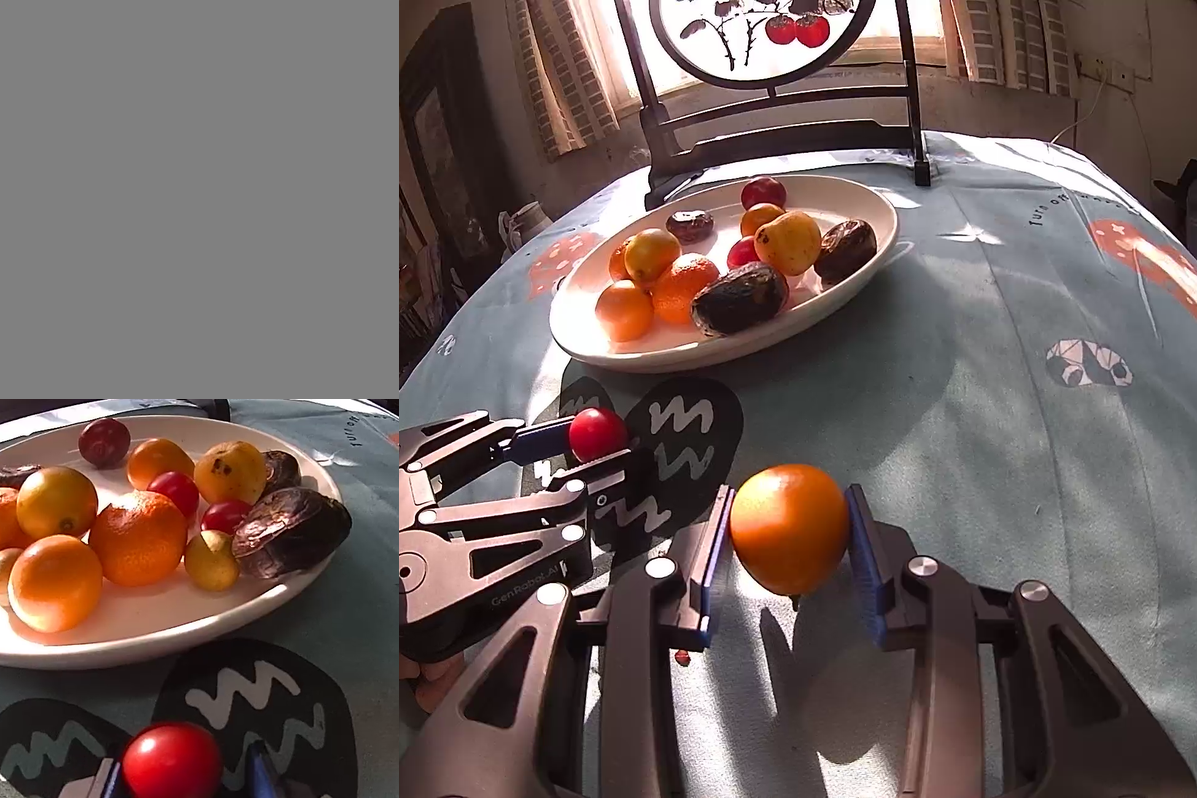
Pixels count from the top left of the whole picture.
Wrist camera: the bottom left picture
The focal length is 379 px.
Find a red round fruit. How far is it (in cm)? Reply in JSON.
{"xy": [170, 779], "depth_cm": 10.0}
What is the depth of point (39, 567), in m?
0.130
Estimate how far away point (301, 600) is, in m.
0.176
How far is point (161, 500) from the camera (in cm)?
15.2
